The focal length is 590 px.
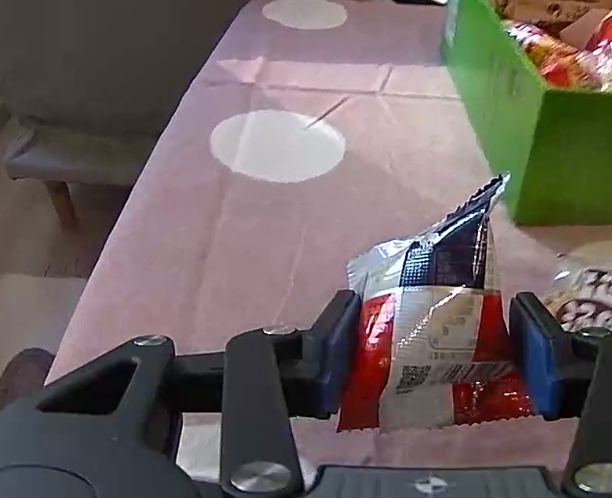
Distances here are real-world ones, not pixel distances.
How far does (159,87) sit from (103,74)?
3.27 inches

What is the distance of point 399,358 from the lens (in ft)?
0.42

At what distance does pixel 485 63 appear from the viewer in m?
0.29

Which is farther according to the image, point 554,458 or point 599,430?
point 554,458

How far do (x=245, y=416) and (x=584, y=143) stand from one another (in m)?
0.20

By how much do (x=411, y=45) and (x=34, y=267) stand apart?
0.81 meters

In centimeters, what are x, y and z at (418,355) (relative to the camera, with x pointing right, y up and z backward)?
(2.4, -2.4, -12.8)

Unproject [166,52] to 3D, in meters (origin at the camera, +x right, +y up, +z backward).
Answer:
(-0.182, 0.236, -0.695)

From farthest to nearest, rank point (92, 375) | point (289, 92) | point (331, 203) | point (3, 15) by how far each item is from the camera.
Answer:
1. point (3, 15)
2. point (289, 92)
3. point (331, 203)
4. point (92, 375)

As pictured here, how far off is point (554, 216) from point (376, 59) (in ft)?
0.62

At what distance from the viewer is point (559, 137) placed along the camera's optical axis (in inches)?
8.77

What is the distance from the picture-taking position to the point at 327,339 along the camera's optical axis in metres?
0.12

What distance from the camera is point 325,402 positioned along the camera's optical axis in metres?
0.11

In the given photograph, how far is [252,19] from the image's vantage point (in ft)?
1.45

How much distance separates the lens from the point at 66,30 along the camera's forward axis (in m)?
0.66

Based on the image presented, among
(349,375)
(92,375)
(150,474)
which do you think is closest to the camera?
(150,474)

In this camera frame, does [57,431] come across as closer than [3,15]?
Yes

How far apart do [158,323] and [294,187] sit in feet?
0.32

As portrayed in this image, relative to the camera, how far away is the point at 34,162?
888 mm

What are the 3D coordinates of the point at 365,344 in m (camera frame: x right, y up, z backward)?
(0.013, -0.022, -0.132)

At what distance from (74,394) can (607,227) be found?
243 millimetres

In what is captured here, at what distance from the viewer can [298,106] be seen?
335 mm

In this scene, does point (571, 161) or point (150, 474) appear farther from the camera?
point (571, 161)
